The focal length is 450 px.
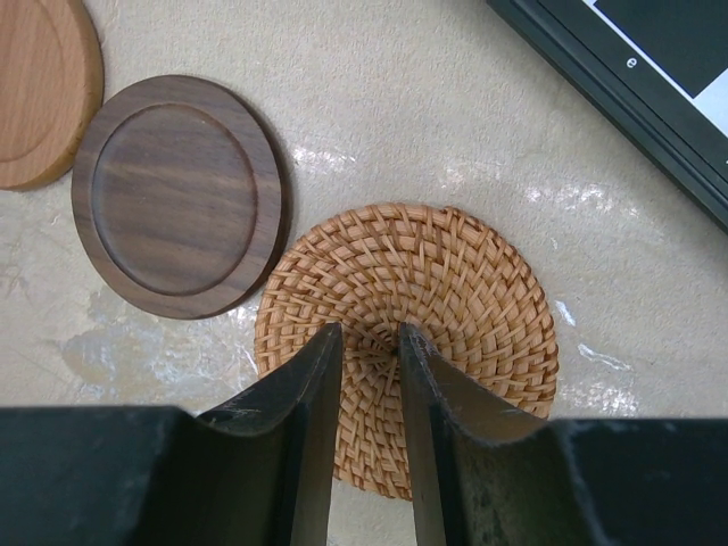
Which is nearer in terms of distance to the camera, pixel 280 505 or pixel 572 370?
pixel 280 505

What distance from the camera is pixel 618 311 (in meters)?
0.143

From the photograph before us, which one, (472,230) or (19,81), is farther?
(19,81)

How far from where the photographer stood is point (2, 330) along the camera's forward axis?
0.199m

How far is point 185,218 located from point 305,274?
0.050m

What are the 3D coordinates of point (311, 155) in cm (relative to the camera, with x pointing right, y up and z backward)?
(-2.2, 4.4, -15.7)

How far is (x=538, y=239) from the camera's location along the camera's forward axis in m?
0.145

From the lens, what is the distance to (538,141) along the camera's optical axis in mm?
141

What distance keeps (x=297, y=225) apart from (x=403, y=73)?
0.063 m

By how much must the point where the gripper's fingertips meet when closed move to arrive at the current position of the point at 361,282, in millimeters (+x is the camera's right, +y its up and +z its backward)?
(-3, 17, -5)

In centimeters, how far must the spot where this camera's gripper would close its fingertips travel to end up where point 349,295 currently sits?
1.6

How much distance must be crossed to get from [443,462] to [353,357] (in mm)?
99

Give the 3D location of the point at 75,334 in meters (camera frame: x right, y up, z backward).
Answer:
(-0.128, -0.024, -0.190)

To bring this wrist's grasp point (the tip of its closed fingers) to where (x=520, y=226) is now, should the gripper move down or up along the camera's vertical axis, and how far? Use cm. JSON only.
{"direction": "up", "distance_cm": 3.5}

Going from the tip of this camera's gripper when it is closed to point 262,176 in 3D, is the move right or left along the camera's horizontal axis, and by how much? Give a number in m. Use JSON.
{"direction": "left", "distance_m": 0.037}

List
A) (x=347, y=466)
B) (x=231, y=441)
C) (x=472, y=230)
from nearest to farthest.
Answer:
1. (x=231, y=441)
2. (x=472, y=230)
3. (x=347, y=466)

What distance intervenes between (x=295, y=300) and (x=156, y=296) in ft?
0.186

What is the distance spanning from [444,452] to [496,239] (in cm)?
9.4

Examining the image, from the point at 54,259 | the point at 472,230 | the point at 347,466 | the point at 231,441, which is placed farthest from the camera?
the point at 54,259

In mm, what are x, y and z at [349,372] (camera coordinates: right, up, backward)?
(-8, -33, -160)

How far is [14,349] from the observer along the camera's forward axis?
0.653ft

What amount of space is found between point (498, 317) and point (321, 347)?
6.2cm

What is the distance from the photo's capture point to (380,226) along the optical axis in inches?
5.92

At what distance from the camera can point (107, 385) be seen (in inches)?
7.49

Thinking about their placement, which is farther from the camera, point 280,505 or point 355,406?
point 355,406

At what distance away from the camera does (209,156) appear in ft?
0.521

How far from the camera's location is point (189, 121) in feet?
0.521
